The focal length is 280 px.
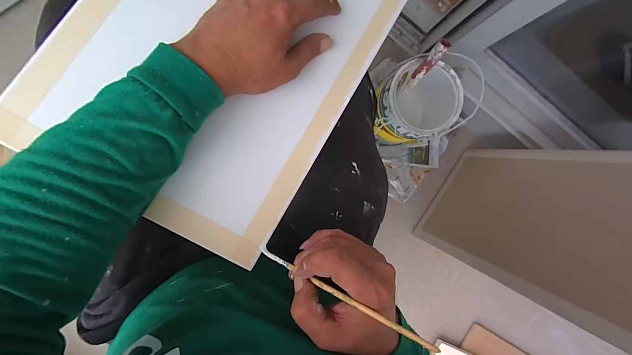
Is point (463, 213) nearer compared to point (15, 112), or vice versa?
point (15, 112)

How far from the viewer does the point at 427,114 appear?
0.768 metres

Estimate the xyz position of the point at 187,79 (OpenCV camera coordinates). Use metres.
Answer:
(-0.100, -0.076, 0.215)

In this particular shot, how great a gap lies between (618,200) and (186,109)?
1.634 feet

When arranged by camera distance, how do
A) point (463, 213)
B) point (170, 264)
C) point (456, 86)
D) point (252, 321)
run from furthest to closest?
point (463, 213)
point (456, 86)
point (170, 264)
point (252, 321)

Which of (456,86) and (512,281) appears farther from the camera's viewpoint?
(456,86)

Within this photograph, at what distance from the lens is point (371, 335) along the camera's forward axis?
0.235 meters

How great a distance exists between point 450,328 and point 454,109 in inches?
25.86

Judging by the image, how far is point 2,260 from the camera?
165 millimetres

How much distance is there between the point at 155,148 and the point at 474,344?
1.021 metres

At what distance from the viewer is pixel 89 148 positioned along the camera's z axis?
0.629ft

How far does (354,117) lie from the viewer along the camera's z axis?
0.346 metres

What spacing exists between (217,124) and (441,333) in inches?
35.71

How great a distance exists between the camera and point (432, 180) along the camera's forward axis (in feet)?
2.789

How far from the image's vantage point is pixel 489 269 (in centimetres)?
53.8

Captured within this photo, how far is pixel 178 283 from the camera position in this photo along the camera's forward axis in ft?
1.009

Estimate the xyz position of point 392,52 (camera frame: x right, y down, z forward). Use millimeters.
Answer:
(226, -370, 821)

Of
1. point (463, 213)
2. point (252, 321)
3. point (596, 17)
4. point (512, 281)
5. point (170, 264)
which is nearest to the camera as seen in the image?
point (252, 321)

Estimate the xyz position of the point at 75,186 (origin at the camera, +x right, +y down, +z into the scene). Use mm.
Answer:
(-162, 6, 187)

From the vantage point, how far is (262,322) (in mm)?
260

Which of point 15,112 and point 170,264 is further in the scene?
point 170,264

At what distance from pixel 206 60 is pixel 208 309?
0.729 ft

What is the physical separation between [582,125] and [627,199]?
467mm
